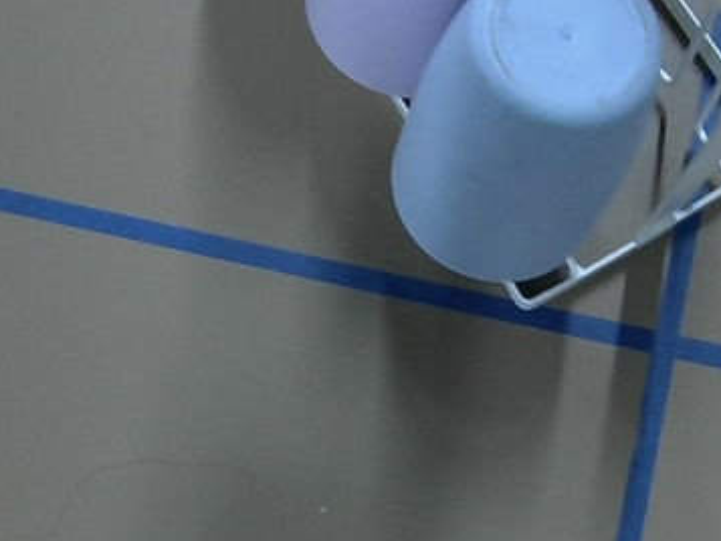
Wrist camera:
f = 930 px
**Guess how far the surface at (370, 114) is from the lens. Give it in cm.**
41.6 cm or so.

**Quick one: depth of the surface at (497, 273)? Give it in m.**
I'd estimate 0.325 m.

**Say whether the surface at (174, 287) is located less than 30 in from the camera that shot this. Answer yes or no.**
yes

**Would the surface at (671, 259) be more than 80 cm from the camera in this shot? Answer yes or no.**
no

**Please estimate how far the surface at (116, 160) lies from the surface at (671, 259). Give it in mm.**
Best guess: 245 mm.

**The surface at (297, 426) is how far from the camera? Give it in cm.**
That's 39.0 cm.

